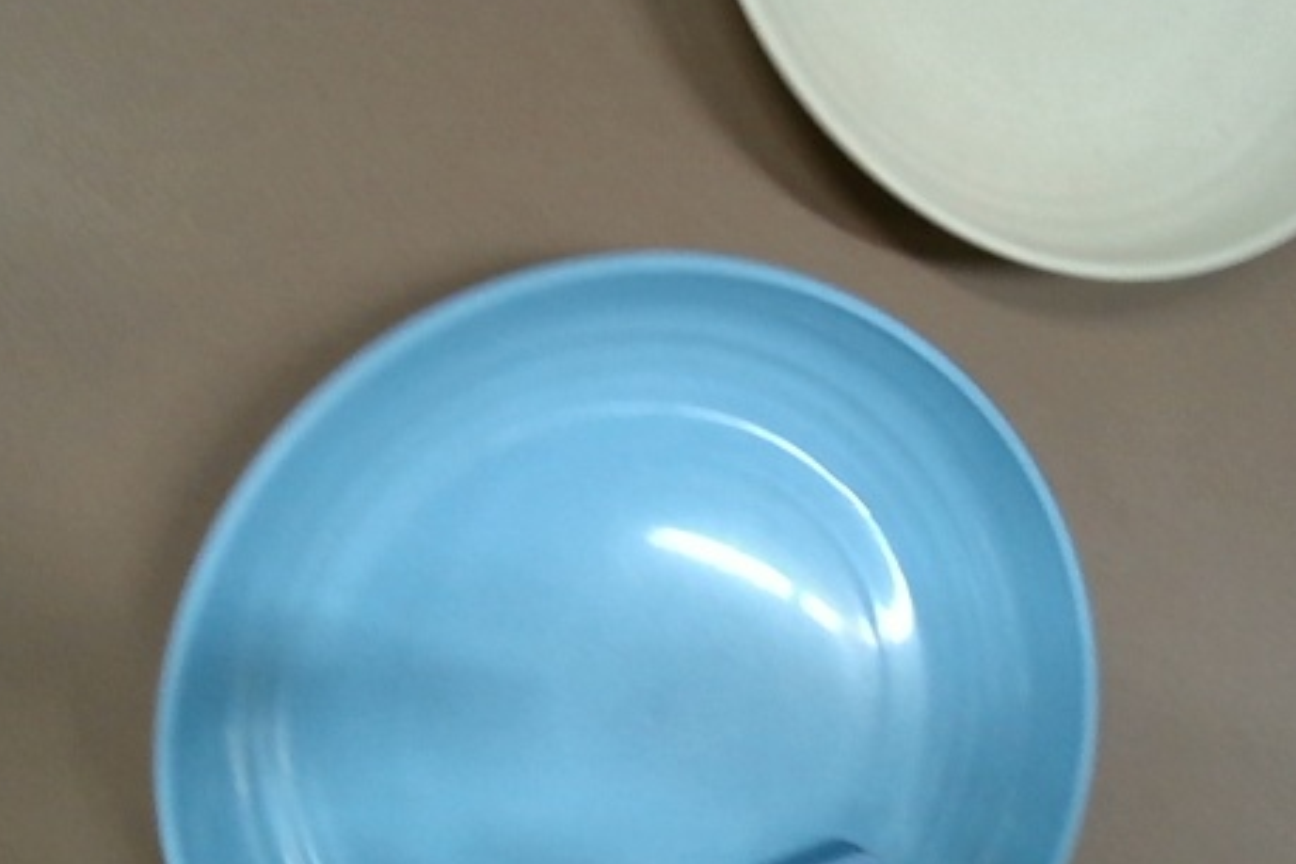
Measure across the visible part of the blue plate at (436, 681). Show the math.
Actual span ≈ 19.8 cm
Edges: (156, 720), (1094, 720)
Span in pixels = 1094 − 156 = 938 px
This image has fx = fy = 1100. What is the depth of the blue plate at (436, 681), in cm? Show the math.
Distance from the camera = focal length × actual span / span in pixels = 1100 × 19.8 / 938 = 23.2 cm
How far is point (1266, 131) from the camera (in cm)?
26.4
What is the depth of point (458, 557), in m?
0.231
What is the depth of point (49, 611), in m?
0.218
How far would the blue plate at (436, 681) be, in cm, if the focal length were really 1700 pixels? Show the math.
Distance from the camera = focal length × actual span / span in pixels = 1700 × 19.8 / 938 = 35.9 cm
